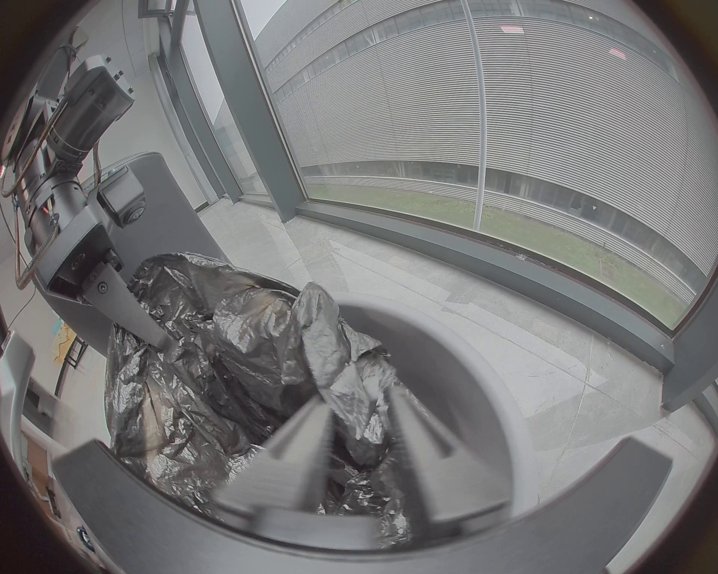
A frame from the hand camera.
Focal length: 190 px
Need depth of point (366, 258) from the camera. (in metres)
about 0.509 m
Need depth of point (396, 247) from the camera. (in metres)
about 0.509 m
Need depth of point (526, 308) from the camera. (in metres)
about 0.298 m
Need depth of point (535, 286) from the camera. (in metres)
about 0.293 m
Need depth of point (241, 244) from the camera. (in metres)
about 0.804 m
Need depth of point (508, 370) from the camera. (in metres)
about 0.245 m
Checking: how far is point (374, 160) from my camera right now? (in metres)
about 0.504 m
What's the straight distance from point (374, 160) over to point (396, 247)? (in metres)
about 0.271 m
